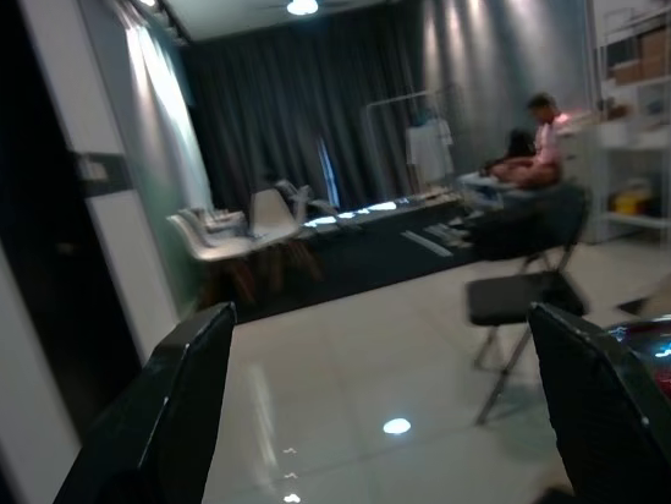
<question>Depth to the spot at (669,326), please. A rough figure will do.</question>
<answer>Somewhere near 44 cm.</answer>
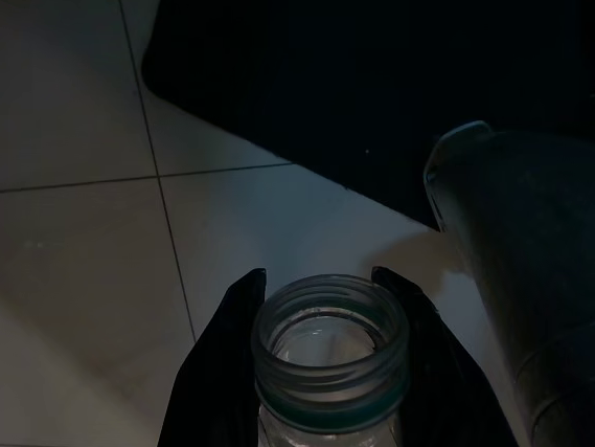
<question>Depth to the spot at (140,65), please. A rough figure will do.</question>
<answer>Somewhere near 59 cm.</answer>
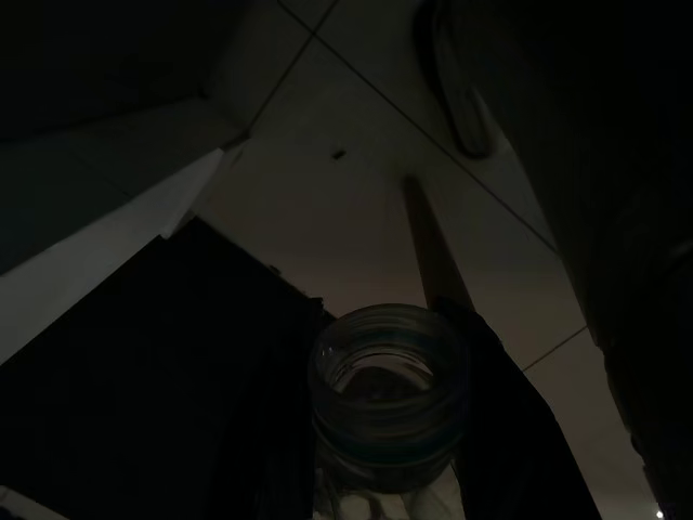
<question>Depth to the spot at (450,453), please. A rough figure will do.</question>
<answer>Somewhere near 7 cm.</answer>
